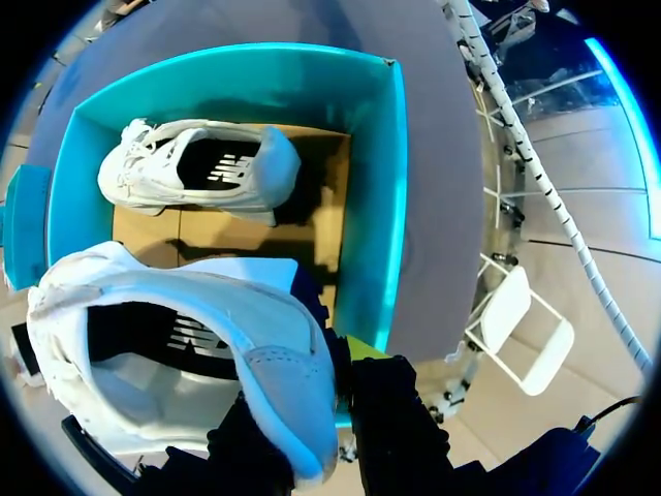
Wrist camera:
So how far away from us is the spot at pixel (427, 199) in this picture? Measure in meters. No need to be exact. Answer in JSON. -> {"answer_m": 0.28}
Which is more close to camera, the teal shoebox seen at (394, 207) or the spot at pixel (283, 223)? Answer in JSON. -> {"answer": "teal shoebox seen at (394, 207)"}
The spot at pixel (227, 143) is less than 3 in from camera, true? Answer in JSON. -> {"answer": false}
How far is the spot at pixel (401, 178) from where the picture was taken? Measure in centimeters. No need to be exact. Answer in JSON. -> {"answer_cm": 13}
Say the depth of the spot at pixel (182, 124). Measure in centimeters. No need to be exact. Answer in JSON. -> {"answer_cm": 13}
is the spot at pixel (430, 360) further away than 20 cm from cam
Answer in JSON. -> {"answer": true}
